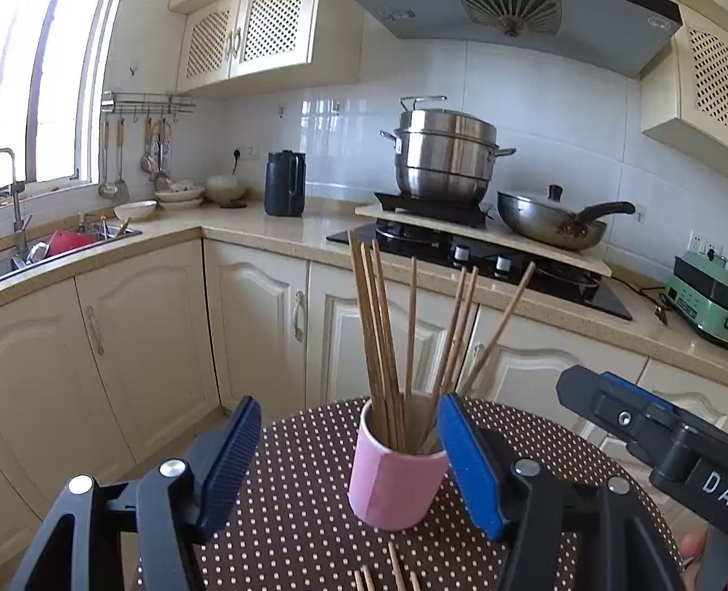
Could you tell me how far apart the spot at (x=102, y=165) and the spot at (x=130, y=134) really are? (Unit: inches) Roughly is fine.
=> 7 inches.
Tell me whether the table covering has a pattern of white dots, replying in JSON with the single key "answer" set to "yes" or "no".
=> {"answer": "yes"}
what's the real distance the brown tablecloth at pixel (x=291, y=551) to the pink cup at pixel (x=396, y=483)
(Unit: inches) Roughly is fine.
=> 4 inches.
Estimate the distance from the camera to the brown tablecloth at pixel (x=291, y=551). (Unit: inches) Roughly is fine.
=> 9 inches.
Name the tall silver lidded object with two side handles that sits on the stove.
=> It is a stainless steel pot.
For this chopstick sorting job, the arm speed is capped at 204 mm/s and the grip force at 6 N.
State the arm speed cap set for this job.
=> 204 mm/s
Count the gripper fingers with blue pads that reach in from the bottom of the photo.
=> There are two gripper fingers with blue pads.
